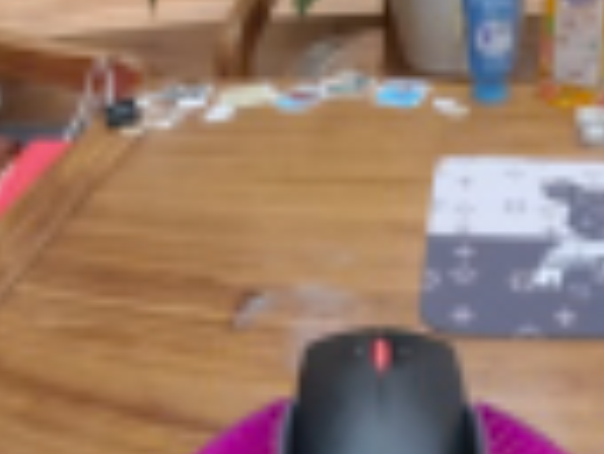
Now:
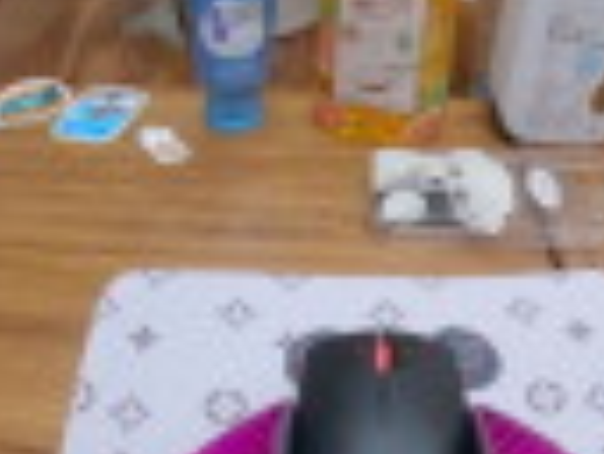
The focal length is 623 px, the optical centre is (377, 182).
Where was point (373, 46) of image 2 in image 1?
[575, 48]
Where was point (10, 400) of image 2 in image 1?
[389, 208]
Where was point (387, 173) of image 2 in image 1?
[585, 118]
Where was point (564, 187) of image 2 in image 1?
out of view
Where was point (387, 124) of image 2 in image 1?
[583, 96]
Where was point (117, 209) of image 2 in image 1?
[431, 134]
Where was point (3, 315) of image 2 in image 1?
[375, 176]
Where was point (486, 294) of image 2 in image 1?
out of view
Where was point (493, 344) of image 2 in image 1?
out of view
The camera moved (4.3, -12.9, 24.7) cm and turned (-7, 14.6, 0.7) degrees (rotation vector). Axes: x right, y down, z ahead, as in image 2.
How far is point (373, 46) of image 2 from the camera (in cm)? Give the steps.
In image 1: (575, 48)
Lens distortion: too large to triangulate
Estimated depth ≈ 33.9 cm
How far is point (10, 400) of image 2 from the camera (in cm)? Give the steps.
In image 1: (389, 208)
Lens distortion: too large to triangulate
Estimated depth ≈ 21.7 cm
